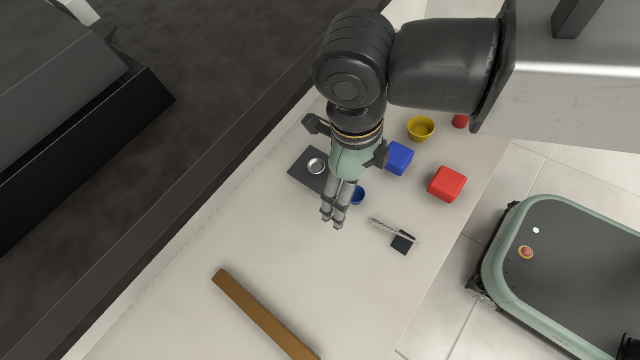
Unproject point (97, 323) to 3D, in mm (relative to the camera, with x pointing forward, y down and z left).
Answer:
(640, 342, 530)

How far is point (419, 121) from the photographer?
54.8cm

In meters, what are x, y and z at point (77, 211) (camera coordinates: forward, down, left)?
(0.427, 0.050, 0.385)

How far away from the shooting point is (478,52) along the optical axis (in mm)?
173

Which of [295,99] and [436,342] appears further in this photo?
[436,342]

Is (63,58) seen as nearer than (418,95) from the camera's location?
No

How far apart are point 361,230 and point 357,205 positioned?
48mm

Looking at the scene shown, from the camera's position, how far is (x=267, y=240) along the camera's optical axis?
499 mm

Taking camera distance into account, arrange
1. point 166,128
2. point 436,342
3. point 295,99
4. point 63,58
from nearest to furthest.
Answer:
1. point 63,58
2. point 166,128
3. point 295,99
4. point 436,342

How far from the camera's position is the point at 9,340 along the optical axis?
1.154 feet

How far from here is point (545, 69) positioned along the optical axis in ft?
0.504

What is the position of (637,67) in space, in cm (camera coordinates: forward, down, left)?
(14.2, -6.0, -16.8)

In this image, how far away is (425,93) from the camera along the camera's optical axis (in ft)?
0.639

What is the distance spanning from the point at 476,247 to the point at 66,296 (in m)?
1.382

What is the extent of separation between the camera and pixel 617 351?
2.668 feet

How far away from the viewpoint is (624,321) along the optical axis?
84.2 cm

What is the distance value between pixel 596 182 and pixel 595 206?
0.429 feet

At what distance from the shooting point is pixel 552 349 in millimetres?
1039

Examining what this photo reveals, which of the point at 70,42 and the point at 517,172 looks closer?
the point at 70,42

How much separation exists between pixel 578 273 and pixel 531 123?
1.090 meters

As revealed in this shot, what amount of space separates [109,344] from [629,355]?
132.7cm

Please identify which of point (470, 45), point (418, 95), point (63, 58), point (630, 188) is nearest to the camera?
point (470, 45)

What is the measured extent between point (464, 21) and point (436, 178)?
32.6 centimetres
